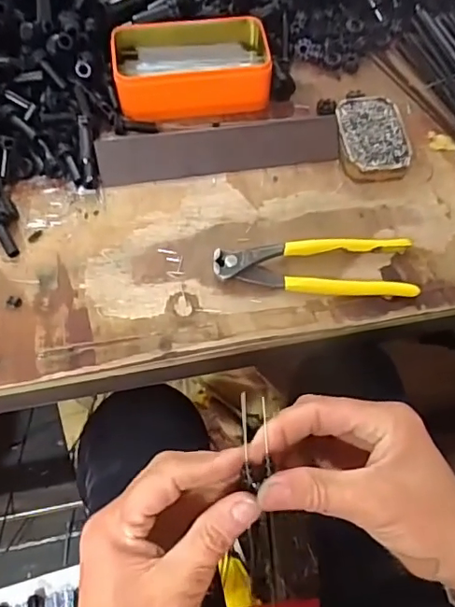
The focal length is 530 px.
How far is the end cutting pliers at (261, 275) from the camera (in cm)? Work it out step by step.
Edge pixels: (218, 248), (410, 247)
True span across the line of sight: about 16.0 cm
Span in pixels = sqrt((410 - 218)^2 + (248 - 247)^2) = 192 px
Depth = focal length * true span / span in pixels = 530 * 16.0 / 192 = 44.2 cm
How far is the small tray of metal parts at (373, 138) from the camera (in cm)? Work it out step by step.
Edge pixels: (372, 96), (372, 181)
True span across the line of sight: about 8.0 cm
Span in pixels = 181 - 96 = 85 px
Depth = focal length * true span / span in pixels = 530 * 8.0 / 85 = 49.9 cm
